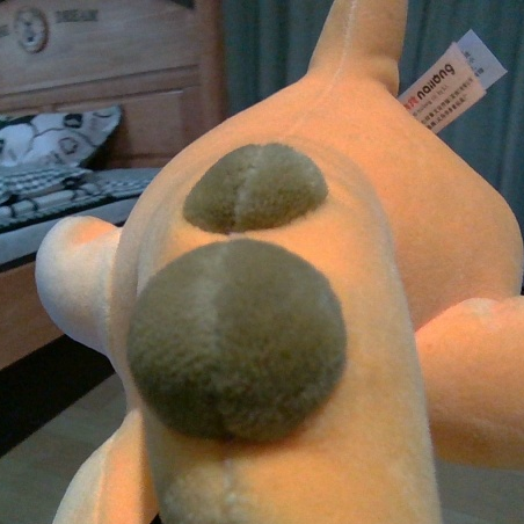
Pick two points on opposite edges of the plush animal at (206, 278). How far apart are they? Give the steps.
Real size: about 15.2 cm
Opposite edges: (37, 280), (519, 276)
Size in the image = sqrt((519 - 37)^2 + (280 - 276)^2) = 482 px
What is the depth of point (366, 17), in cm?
15.3
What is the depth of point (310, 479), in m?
0.06
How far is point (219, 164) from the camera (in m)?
0.07
